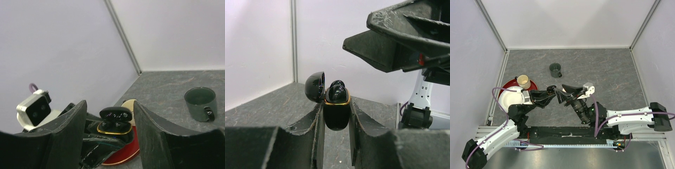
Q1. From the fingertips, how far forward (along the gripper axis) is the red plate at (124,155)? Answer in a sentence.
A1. Measured along the approach axis, the fingertips are short of the red plate at (124,155) by 4.8 centimetres.

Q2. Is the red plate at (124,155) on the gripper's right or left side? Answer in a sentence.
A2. Horizontally, the red plate at (124,155) is offset from the gripper to the right.

